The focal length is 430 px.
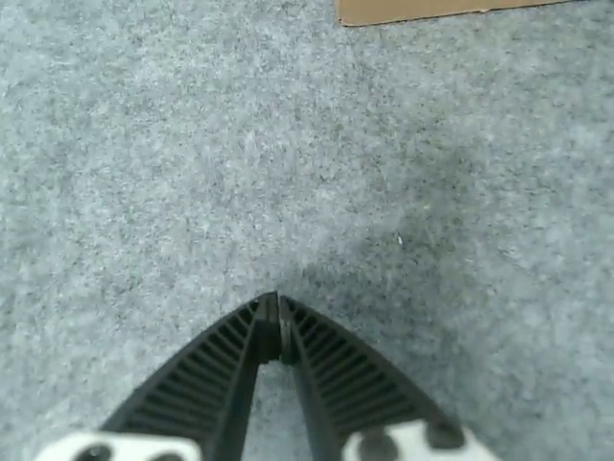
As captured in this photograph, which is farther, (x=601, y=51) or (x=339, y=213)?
(x=601, y=51)

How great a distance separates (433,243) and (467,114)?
0.060 m

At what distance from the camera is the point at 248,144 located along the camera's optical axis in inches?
7.15

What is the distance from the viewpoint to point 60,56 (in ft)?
0.654

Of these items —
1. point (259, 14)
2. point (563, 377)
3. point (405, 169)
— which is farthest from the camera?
point (259, 14)

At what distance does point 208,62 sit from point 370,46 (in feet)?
0.243

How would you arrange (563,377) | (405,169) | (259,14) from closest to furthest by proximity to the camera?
(563,377) → (405,169) → (259,14)

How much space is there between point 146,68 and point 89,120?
3.4 centimetres

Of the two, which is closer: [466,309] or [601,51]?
[466,309]

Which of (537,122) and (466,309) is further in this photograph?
(537,122)

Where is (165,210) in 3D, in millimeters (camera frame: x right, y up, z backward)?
(-56, 8, -173)

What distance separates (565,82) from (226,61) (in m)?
0.149

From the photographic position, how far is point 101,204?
17.4 centimetres

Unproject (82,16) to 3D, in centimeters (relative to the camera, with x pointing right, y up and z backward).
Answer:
(-10.7, 10.2, -20.7)

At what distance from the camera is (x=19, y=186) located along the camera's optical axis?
0.178 meters

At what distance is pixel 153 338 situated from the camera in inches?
6.17

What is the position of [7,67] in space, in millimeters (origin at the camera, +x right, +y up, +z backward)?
(-137, 75, -198)

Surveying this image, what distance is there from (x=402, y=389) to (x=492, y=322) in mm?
86

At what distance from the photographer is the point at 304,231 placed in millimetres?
169

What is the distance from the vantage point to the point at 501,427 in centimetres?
14.5

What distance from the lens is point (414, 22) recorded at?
7.94 inches

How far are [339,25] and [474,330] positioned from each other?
0.146 meters

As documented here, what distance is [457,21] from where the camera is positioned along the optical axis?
201mm
